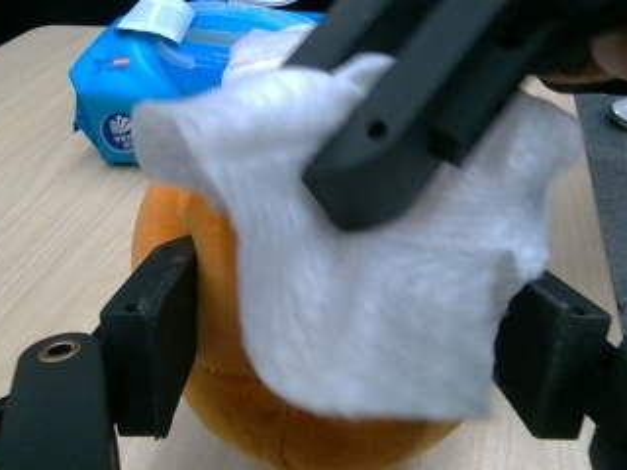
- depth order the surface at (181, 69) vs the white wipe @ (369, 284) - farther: The surface at (181, 69)
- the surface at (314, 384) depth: 70 mm
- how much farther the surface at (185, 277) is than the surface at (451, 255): 28 mm
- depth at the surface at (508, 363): 104 mm
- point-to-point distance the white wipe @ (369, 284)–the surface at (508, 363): 65 mm
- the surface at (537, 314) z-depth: 94 mm
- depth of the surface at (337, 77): 51 mm
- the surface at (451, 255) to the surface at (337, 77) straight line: 32 mm
